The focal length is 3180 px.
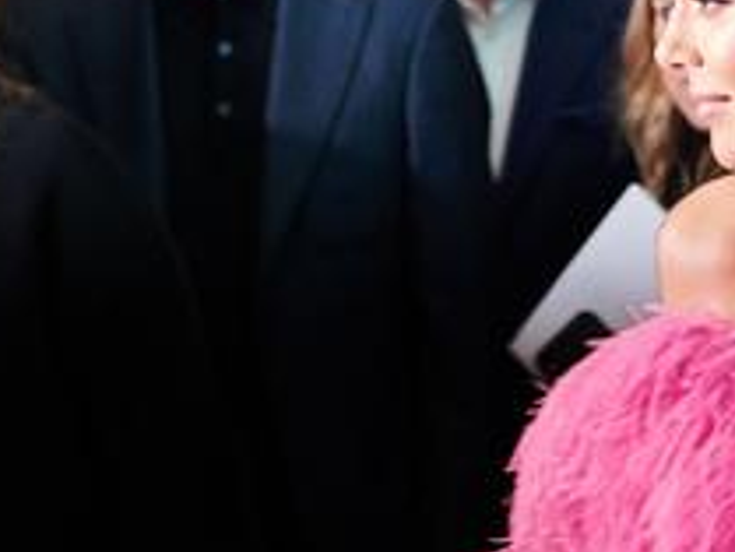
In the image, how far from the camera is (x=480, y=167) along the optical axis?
14.9 feet

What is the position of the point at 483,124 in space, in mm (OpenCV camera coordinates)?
(166, -217, 4559)

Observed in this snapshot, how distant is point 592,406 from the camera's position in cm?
233

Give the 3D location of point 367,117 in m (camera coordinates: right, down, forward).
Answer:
(0.00, -0.22, 4.50)

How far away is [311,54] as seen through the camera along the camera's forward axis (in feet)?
14.7

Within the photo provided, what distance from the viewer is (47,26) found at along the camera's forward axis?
14.9ft

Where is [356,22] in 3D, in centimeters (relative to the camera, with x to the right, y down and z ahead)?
(-2, -36, 451)

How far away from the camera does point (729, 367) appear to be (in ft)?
7.43

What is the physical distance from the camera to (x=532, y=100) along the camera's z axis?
15.1 ft

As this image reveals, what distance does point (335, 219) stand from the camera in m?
4.51

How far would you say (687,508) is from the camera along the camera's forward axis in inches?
87.0

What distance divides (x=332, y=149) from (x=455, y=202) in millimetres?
192

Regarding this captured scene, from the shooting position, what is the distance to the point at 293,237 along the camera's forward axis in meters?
4.51
